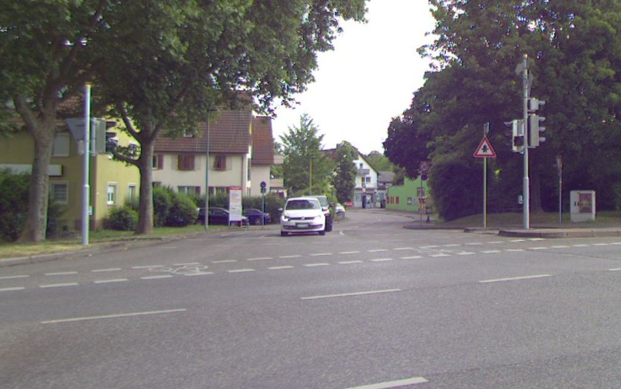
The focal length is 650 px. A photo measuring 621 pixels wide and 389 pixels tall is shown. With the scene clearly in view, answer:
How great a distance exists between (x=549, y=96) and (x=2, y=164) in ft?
93.0

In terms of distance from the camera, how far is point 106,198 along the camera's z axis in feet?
147

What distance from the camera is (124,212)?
4292 cm

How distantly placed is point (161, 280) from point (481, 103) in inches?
978

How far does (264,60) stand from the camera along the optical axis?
24.4 metres

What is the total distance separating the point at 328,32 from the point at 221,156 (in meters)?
36.2

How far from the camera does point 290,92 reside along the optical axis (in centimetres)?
3202

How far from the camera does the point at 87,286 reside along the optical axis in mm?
9489

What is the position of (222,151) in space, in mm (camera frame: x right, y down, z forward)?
(-8115, -3925, 63597)

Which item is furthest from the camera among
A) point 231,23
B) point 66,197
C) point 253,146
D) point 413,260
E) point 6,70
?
point 253,146

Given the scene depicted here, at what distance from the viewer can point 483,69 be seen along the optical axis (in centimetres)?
3013

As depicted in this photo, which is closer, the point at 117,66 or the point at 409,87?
the point at 117,66

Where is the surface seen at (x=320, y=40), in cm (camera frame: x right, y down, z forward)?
(49, -643, 2837)

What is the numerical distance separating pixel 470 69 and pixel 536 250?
1892 centimetres

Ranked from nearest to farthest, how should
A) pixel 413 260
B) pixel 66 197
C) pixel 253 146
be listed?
pixel 413 260 → pixel 66 197 → pixel 253 146

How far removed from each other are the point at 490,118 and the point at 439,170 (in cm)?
980

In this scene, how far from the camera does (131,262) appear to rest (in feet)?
40.9

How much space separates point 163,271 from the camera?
11.0 m

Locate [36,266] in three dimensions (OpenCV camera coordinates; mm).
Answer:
(-4737, 1207, 12278)

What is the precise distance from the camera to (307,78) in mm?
30659

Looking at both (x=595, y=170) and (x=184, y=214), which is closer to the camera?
(x=595, y=170)

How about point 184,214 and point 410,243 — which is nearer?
point 410,243

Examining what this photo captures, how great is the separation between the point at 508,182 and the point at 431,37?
22826mm
